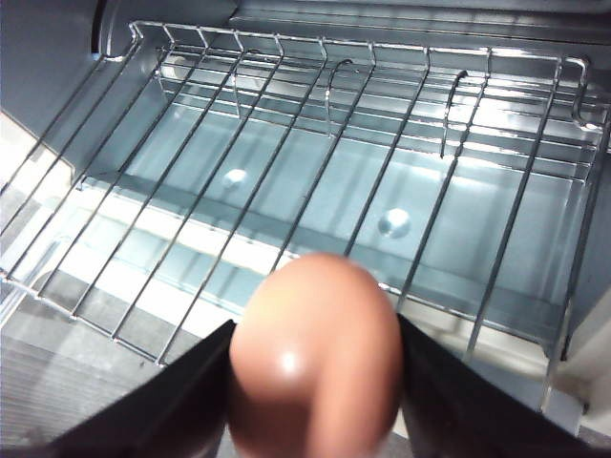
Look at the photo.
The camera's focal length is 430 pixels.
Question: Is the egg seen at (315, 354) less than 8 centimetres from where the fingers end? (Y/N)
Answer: Y

